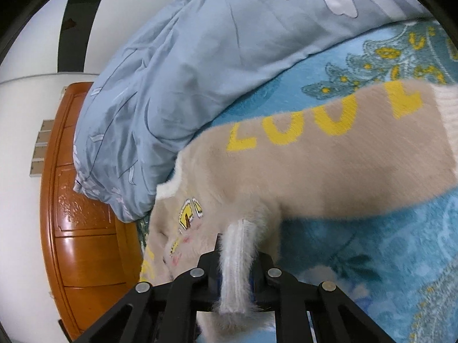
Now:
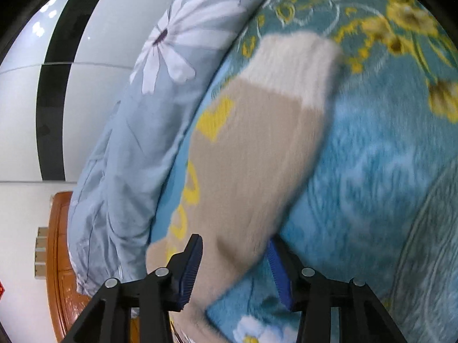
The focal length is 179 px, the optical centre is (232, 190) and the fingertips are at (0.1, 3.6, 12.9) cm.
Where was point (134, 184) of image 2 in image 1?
[208, 81]
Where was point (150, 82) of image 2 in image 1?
out of view
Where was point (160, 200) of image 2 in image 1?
[230, 109]
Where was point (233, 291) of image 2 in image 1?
[323, 235]
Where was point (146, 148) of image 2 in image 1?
[248, 49]
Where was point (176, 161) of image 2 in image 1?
[283, 76]
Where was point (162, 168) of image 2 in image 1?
[260, 76]
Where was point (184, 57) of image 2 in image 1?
out of view
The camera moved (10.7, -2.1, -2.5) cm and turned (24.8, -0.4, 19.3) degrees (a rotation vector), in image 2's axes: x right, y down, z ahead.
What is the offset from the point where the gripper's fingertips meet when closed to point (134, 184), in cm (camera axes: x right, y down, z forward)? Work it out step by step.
Same point in image 1: (208, 81)
Lens distortion: too large to triangulate
Estimated depth ≈ 28.0 cm
Right of the camera ≈ -17.2 cm
Down from the camera ≈ -1.1 cm
Offset = (right, down, depth) - fingertips = (-17.2, -1.1, 28.0) - (0.1, 3.6, 12.9) = (-17.3, -4.7, 15.1) cm
Would closing now pinch that exact spot? no
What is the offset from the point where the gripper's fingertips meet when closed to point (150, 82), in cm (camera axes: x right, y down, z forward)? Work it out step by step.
Same point in image 1: out of view, so can't triangulate
Estimated depth ≈ 18.2 cm
Right of the camera ≈ -10.5 cm
Down from the camera ≈ -13.9 cm
Offset = (right, down, depth) - fingertips = (-10.5, -13.9, 18.2) - (0.1, 3.6, 12.9) = (-10.6, -17.5, 5.3) cm
Would closing now pinch that exact spot? no
